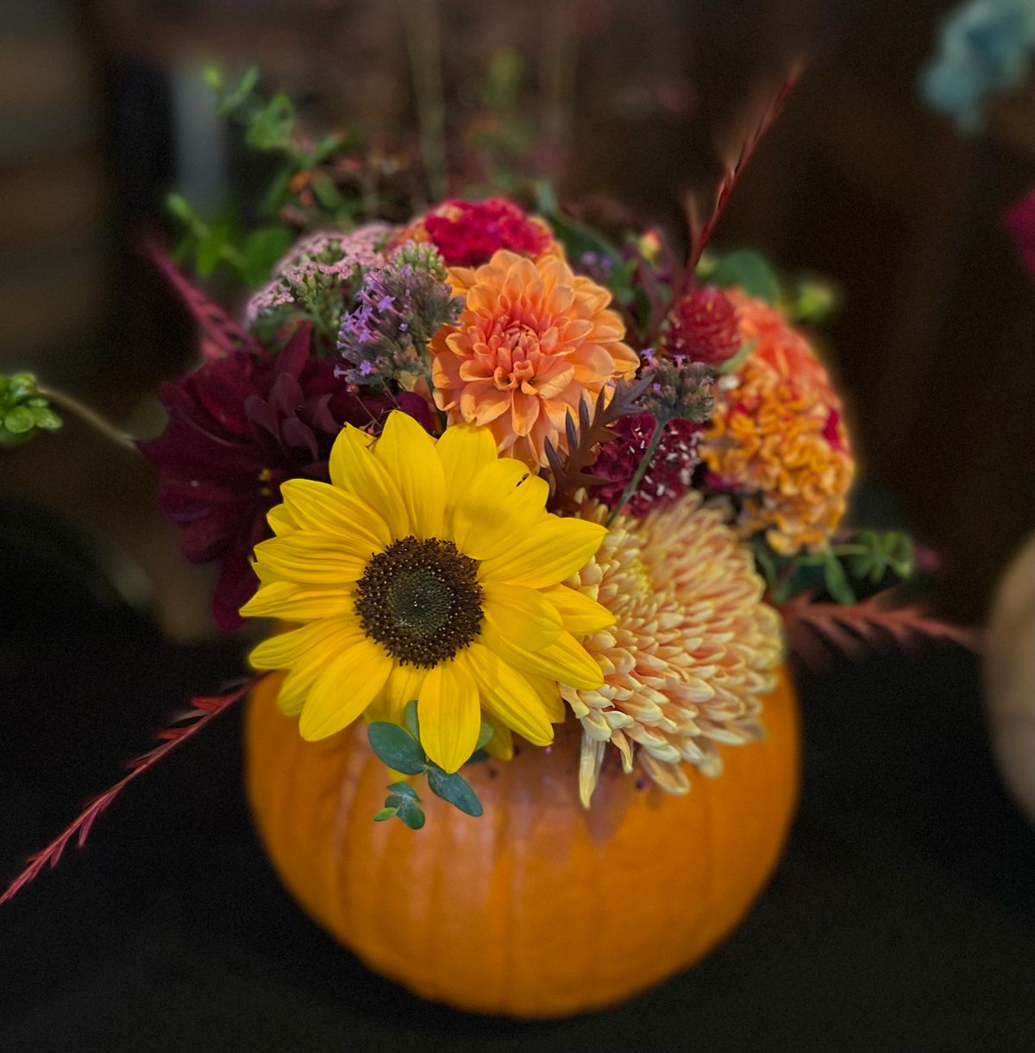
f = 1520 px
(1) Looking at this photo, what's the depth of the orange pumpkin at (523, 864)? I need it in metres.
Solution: That's 0.613 metres.
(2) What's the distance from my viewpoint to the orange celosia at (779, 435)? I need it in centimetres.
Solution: About 57.5 centimetres.
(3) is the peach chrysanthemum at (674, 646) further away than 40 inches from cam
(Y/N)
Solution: N.
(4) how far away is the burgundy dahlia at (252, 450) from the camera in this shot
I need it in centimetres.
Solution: The burgundy dahlia at (252, 450) sits about 53.7 centimetres away.
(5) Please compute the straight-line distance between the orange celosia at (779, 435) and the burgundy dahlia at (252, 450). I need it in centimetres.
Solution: I get 19.7 centimetres.
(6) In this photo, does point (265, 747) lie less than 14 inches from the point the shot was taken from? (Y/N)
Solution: N.
